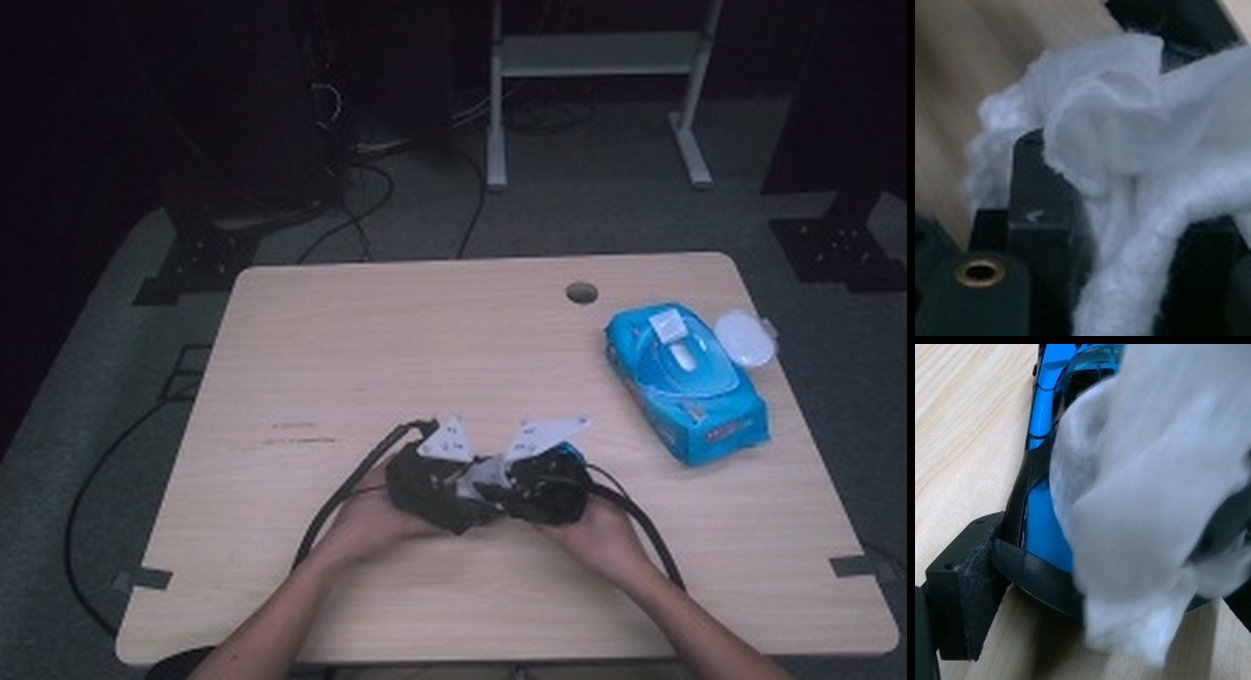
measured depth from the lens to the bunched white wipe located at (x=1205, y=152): 80 millimeters
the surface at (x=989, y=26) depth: 176 millimeters
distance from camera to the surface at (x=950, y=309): 63 millimeters
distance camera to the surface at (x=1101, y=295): 77 millimeters
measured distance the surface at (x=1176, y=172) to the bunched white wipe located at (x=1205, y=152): 5 millimeters
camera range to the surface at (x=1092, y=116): 80 millimeters
